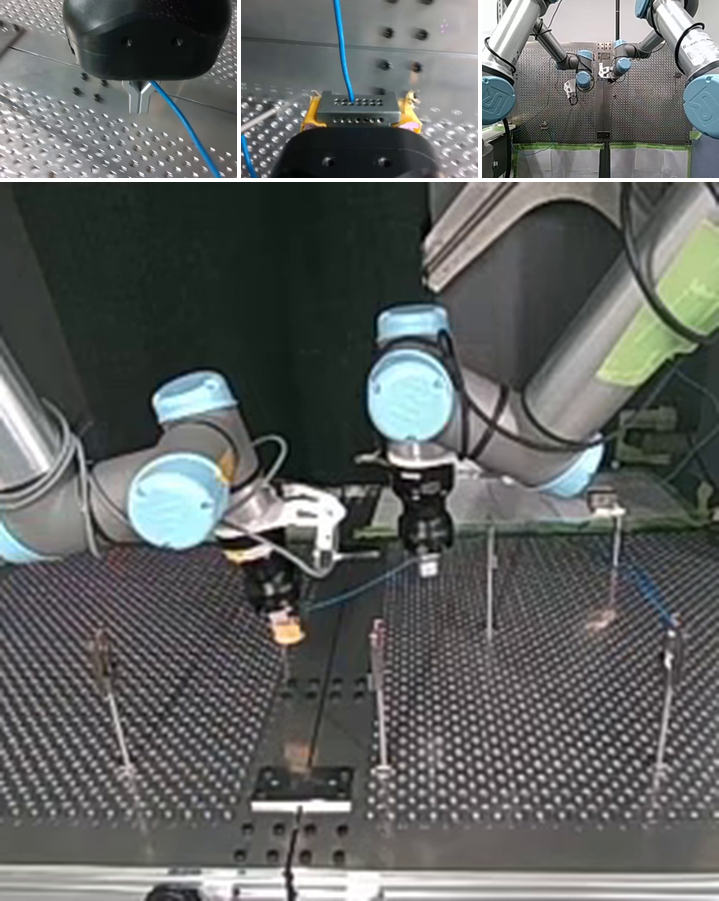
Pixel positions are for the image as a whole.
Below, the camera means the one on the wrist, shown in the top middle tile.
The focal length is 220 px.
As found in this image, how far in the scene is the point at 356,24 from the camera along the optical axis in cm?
21.9

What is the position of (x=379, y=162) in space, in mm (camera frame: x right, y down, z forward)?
(7, 24, 73)

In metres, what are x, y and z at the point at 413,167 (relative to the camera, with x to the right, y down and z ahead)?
(0.017, 0.025, 0.071)

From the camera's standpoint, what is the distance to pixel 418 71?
21.6cm

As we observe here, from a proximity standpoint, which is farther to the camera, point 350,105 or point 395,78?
point 395,78

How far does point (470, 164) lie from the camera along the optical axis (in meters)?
0.229

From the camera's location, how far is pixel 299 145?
0.081 metres

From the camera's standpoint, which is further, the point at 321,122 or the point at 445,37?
the point at 445,37

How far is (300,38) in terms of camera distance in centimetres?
23.7

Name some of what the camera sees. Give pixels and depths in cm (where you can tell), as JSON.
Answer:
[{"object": "grey connector", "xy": [357, 109], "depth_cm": 11.8}, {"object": "blue cable", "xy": [344, 56]}]

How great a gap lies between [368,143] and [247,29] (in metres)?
0.229

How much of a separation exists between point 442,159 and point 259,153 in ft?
0.737

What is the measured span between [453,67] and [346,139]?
0.527ft

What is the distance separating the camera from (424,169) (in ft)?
0.233

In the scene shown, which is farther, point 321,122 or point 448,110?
point 448,110

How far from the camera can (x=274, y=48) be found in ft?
0.810

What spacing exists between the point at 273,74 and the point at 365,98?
164 millimetres

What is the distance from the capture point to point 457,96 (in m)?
0.214
